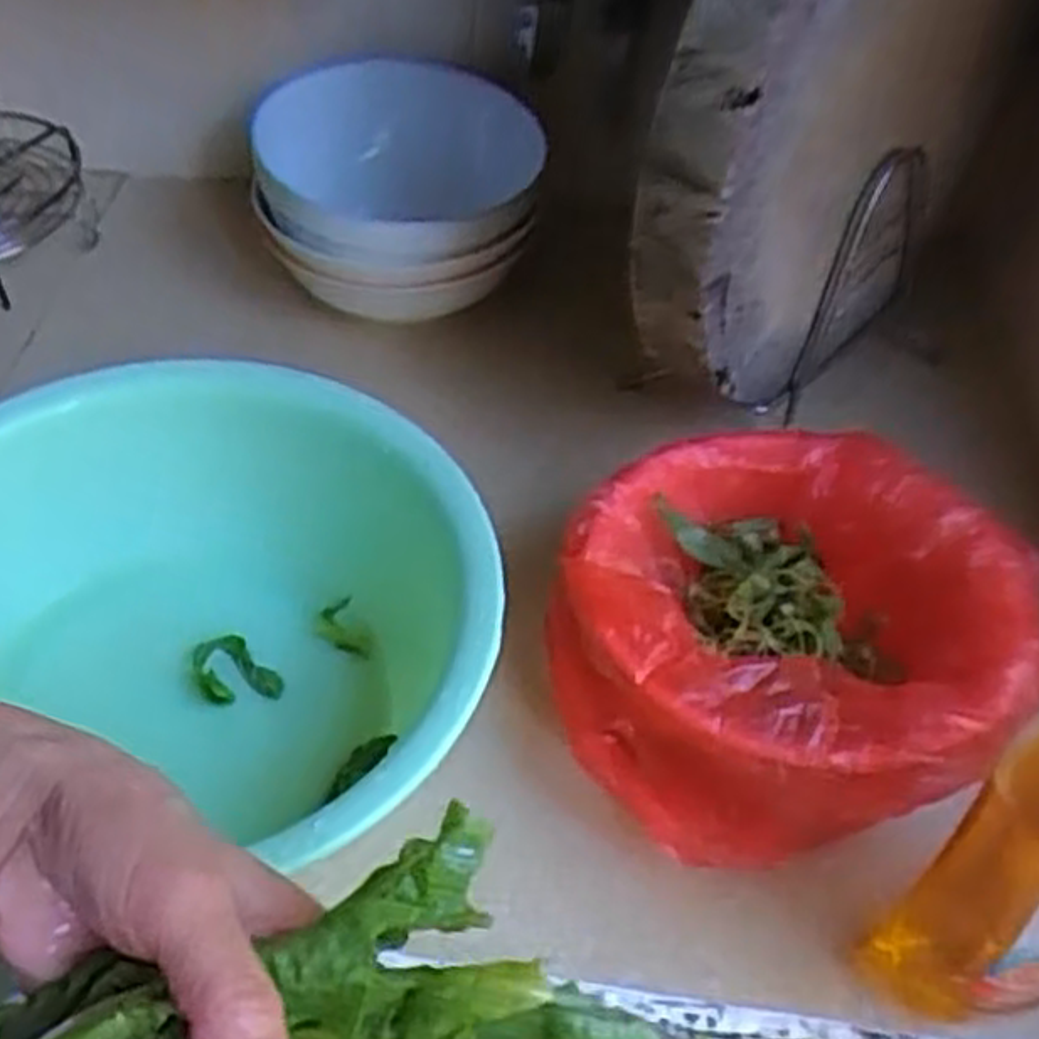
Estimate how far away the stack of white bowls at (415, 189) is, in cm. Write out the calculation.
Edges: (249, 156), (547, 156)
Actual size ≈ 18.1 cm
Apparent size = 547 - 249 = 298 px
Focal length ≈ 1180 px
Distance = focal length * actual size / apparent size = 1180 * 18.1 / 298 = 71.7 cm
